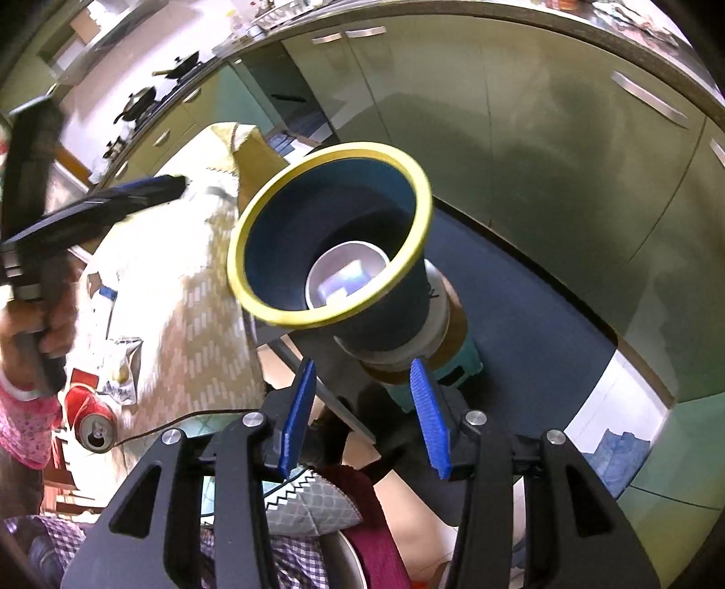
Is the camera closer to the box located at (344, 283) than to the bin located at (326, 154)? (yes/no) no
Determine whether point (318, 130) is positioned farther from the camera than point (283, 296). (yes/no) yes
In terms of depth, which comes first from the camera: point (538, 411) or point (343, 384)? point (538, 411)
